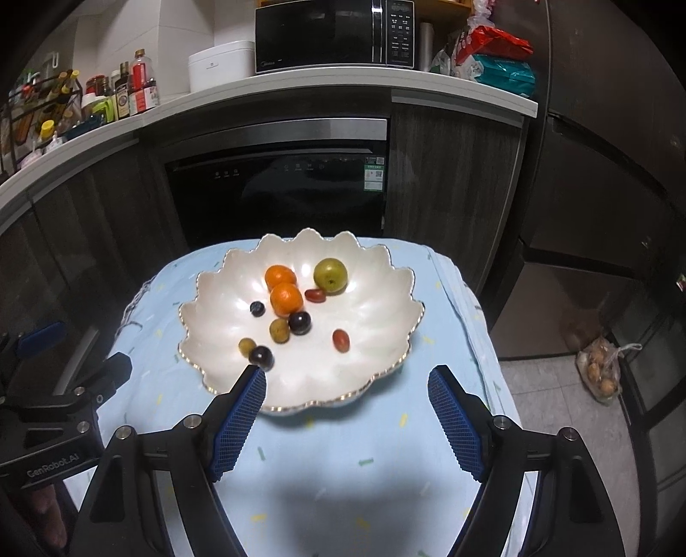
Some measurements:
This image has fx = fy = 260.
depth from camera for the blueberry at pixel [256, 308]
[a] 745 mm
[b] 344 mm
[b] 344 mm
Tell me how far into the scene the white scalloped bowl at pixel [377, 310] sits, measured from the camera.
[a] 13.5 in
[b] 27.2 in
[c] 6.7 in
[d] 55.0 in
[a] 13.5 in
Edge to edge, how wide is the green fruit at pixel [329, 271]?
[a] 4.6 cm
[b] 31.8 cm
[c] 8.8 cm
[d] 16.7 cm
[a] 4.6 cm
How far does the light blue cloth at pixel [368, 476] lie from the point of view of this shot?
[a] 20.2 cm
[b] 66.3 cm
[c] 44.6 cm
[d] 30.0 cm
[a] 20.2 cm
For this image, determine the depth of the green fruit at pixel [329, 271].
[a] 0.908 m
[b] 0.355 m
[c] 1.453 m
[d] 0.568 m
[b] 0.355 m
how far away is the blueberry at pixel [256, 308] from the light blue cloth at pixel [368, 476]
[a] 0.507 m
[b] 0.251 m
[b] 0.251 m
